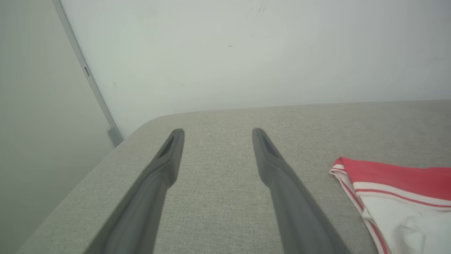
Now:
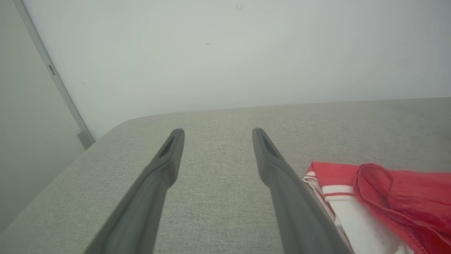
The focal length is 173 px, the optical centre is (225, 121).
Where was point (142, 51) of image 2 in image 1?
[168, 54]
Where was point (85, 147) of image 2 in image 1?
[114, 145]
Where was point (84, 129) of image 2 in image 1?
[113, 126]
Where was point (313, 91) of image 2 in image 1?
[334, 91]
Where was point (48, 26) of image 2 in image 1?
[84, 32]
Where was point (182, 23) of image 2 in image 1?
[207, 26]
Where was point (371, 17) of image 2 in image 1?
[396, 17]
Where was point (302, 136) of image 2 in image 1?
[326, 134]
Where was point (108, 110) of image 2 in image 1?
[135, 109]
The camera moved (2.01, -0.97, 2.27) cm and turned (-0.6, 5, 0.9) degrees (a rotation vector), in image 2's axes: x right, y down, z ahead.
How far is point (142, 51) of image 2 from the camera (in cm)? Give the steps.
In image 1: (168, 54)
Lens distortion: small
With the camera's turn undone = (168, 54) rotated by (0.6, -5, -0.9) degrees = (149, 51)
Parallax in x = 149 - 142 = 7 px, too small to triangulate
Depth by eye ~ 58.5 cm
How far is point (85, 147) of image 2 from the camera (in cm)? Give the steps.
In image 1: (114, 145)
Lens distortion: too large to triangulate
Depth by eye ~ 76.7 cm
